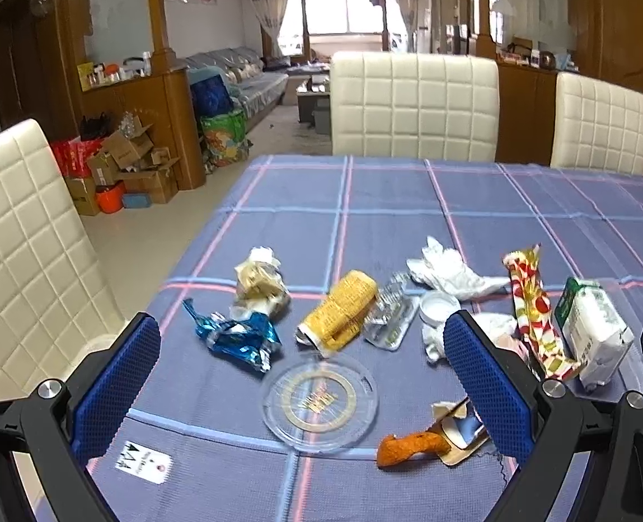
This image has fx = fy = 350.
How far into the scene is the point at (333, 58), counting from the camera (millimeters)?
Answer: Approximately 658 millimeters.
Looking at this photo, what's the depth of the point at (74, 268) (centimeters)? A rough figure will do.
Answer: Approximately 55 centimeters.
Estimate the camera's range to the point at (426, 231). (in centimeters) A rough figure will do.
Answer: Approximately 43 centimeters.
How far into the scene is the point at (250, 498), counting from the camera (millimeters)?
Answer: Approximately 189 millimeters.
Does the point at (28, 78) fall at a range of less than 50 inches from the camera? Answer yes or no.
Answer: No.
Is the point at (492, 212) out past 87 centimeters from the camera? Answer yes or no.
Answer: No.
